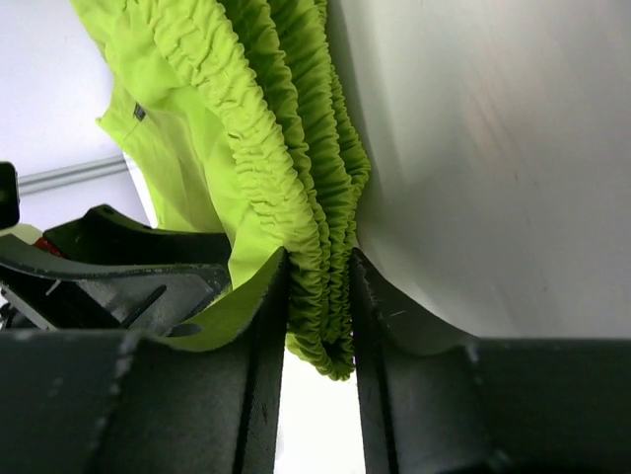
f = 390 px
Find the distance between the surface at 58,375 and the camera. around 0.034 m
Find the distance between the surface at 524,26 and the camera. around 0.088 m
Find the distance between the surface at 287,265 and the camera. around 0.135 m
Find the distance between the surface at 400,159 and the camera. around 0.133 m
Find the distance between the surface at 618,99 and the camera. around 0.076 m
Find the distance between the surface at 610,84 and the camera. around 0.076 m
